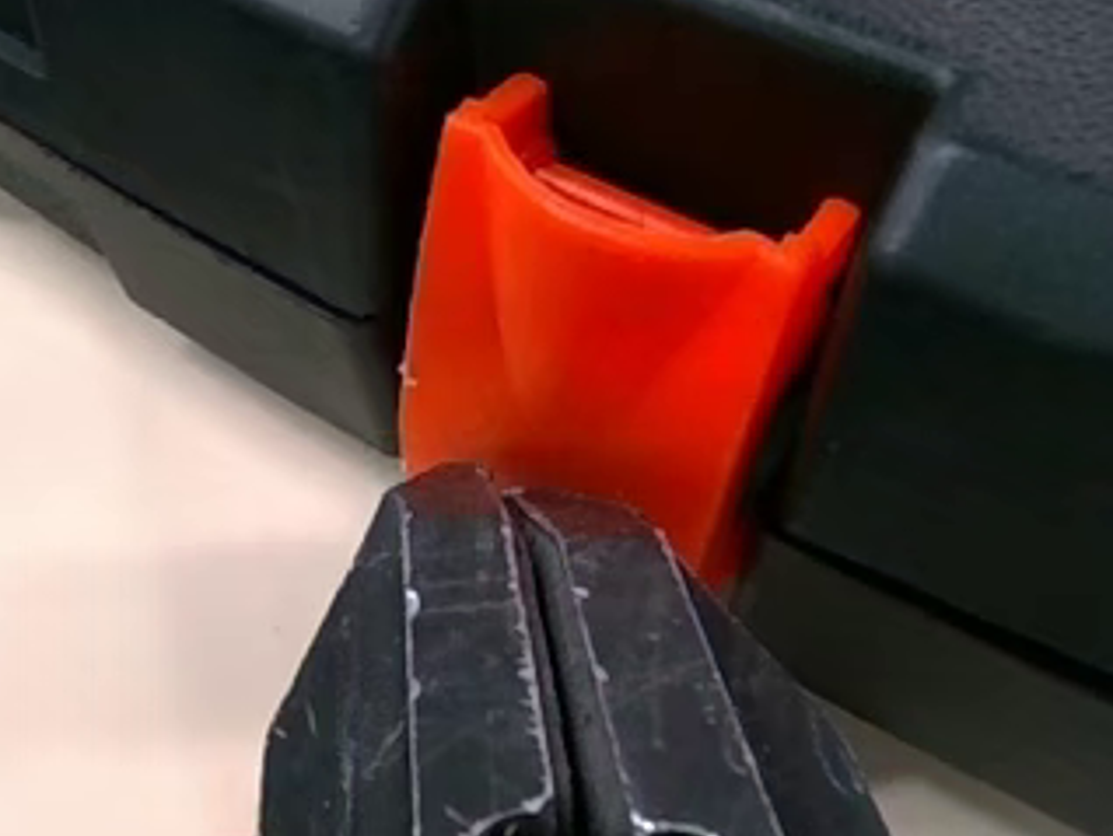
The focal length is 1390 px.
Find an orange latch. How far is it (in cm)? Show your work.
Position in the image: (617, 330)
Edges: (419, 251), (788, 393)
Span in pixels = √((788 − 419)² + (393 − 251)²) = 395 px
Real span ≈ 2.9 cm
Depth = focal length × real span ÷ span in pixels = 1390 × 2.9 ÷ 395 = 10.2 cm
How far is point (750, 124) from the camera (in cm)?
9.3
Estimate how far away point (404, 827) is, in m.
0.061
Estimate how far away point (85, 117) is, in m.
0.127
